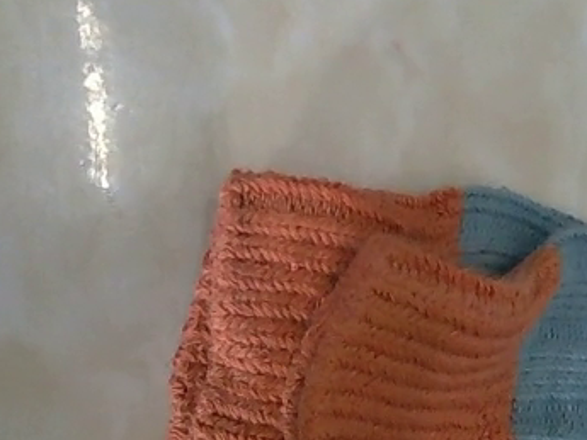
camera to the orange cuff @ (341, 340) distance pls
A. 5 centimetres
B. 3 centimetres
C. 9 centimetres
C. 9 centimetres

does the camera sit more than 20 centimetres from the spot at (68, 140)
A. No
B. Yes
A. No

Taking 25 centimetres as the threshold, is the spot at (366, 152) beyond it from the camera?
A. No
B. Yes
A. No

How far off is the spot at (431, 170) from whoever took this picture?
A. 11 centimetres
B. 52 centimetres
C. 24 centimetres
A. 11 centimetres

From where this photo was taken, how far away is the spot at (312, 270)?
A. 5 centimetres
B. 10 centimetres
B. 10 centimetres

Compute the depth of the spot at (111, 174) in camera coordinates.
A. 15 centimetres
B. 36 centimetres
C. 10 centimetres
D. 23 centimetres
C. 10 centimetres

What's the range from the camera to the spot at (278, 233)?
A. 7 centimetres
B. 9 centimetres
B. 9 centimetres

